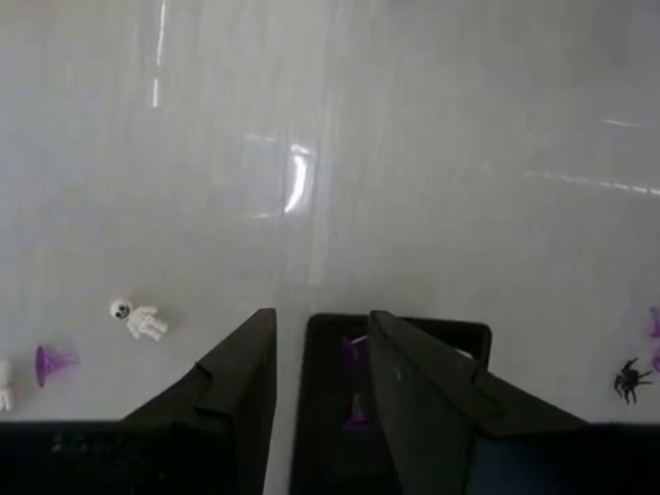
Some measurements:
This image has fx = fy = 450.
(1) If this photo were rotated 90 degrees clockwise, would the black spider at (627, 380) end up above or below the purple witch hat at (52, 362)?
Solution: Below.
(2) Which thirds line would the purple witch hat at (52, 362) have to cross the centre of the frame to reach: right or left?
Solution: Right.
